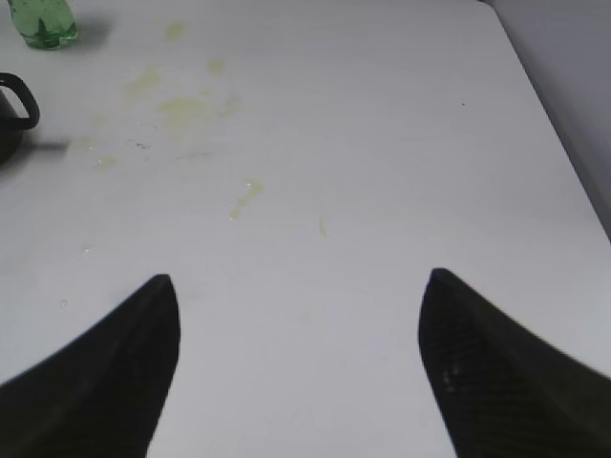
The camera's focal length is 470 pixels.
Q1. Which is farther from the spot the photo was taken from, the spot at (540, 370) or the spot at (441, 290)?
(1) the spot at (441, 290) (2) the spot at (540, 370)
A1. (1)

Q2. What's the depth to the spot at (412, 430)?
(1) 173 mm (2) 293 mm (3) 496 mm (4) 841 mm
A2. (2)

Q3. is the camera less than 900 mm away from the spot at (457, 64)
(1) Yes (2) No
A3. (1)

